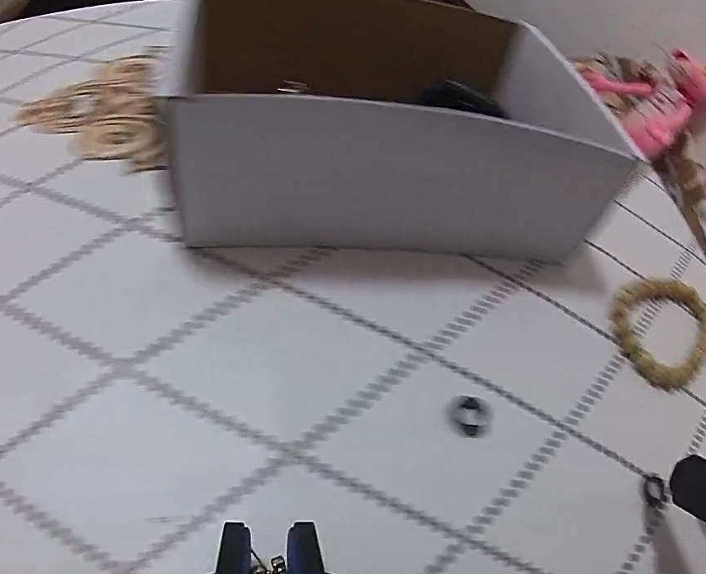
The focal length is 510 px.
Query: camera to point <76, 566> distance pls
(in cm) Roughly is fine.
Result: about 11 cm
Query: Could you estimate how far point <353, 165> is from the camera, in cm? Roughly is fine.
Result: about 17 cm
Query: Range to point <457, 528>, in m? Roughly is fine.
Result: about 0.15 m
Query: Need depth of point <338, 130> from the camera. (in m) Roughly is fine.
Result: about 0.16 m
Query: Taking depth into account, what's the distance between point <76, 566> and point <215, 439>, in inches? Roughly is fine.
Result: about 2 in
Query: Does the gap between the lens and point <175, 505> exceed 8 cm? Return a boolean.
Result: true
